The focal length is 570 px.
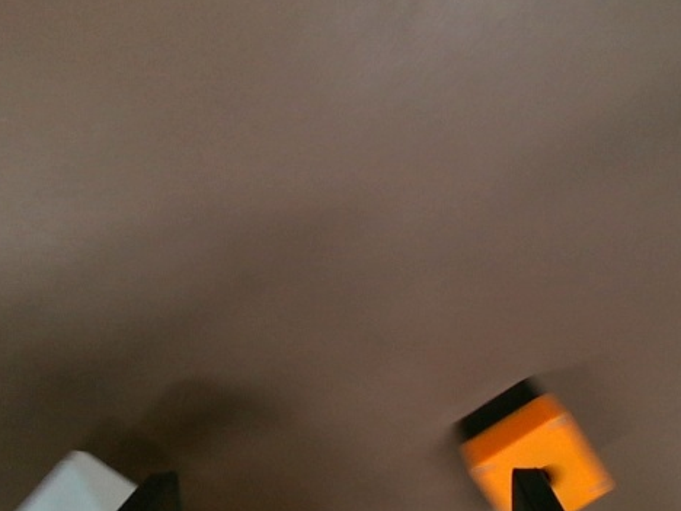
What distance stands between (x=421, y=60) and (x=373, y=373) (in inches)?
9.01

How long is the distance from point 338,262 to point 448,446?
0.18 m

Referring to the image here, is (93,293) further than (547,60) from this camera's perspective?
Yes

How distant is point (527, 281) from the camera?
0.42 m

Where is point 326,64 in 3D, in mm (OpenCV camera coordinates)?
(-8, -125, 377)

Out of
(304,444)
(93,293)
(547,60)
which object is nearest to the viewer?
(547,60)

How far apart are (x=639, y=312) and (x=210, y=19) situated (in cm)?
37.7

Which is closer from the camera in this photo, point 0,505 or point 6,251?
point 6,251

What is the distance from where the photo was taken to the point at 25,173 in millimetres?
387

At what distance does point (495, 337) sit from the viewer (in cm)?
42.6

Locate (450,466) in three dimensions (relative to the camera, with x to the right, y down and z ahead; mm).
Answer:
(90, 173, 450)

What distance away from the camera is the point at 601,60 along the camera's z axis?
0.38 m

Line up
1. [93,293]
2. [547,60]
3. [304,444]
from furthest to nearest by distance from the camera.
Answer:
[304,444] > [93,293] > [547,60]

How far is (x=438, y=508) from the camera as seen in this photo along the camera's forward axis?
0.46 m

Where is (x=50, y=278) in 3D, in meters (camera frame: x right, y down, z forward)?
(-0.201, 0.017, 0.405)

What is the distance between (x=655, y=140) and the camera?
1.292ft

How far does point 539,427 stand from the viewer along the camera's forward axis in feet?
1.27

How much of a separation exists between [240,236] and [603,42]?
0.932 ft

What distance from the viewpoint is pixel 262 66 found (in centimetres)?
37.6

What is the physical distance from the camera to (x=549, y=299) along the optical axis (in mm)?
420

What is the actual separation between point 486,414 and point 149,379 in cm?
26.1

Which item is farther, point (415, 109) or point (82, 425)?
point (82, 425)

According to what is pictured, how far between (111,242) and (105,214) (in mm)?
19
